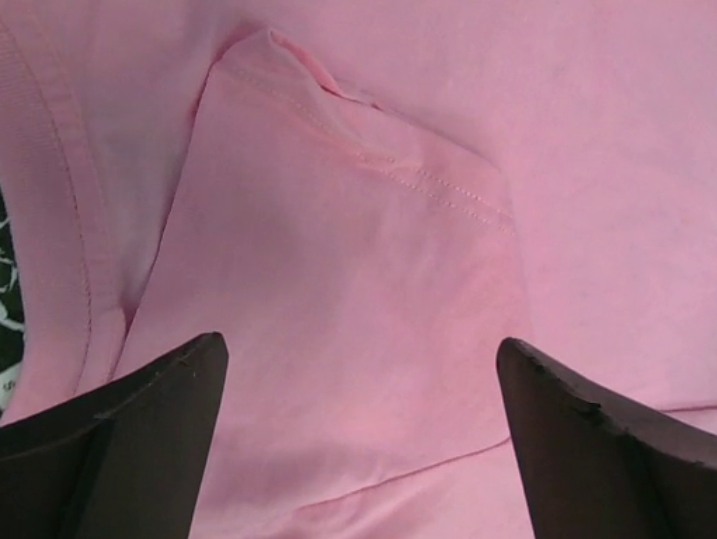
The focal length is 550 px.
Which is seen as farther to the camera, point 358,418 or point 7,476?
point 358,418

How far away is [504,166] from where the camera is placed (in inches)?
8.92

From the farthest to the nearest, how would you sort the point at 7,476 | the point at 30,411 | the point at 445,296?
the point at 445,296 > the point at 30,411 > the point at 7,476

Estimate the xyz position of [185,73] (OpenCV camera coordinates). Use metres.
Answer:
(-0.050, -0.057, 0.161)

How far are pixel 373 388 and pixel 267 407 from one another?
0.150 feet

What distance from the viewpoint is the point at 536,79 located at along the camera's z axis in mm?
223

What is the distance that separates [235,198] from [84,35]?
5.9 centimetres

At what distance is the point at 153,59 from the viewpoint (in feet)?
0.511

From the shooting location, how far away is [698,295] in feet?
1.066

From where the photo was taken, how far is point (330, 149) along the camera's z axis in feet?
0.617

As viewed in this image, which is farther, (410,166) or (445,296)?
(445,296)

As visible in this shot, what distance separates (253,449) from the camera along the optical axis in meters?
0.203

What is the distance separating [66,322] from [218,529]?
0.099 meters

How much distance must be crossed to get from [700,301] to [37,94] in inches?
13.90

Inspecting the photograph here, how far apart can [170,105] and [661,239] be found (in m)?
0.257

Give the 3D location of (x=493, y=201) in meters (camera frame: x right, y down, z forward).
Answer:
(0.055, -0.028, 0.224)

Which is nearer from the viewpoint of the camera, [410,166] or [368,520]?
[410,166]

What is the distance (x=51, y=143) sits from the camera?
149 mm

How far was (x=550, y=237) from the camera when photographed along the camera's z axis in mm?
250

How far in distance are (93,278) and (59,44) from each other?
0.210 feet

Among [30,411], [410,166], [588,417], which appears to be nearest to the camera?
[588,417]

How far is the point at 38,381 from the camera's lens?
0.529 ft

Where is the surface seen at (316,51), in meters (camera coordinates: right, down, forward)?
(-0.013, -0.070, 0.177)
